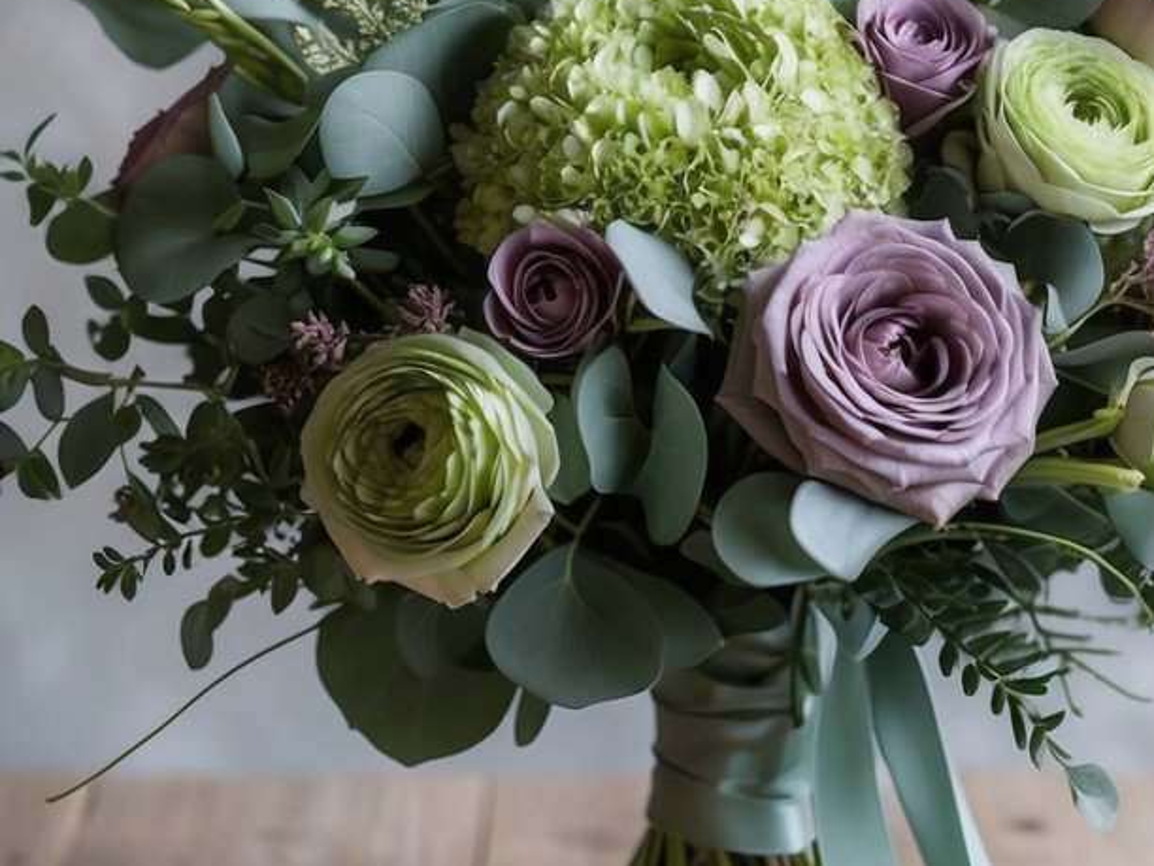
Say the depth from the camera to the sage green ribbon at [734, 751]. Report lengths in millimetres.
~1076 mm.
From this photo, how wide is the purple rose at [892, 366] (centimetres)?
~8.4 cm.
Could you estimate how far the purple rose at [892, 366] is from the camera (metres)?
~0.931 m.
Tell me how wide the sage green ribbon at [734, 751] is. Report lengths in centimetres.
~4.9 cm.
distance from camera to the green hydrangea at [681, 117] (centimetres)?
~94.5 cm.
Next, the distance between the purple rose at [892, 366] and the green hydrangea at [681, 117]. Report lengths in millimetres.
~89 mm.
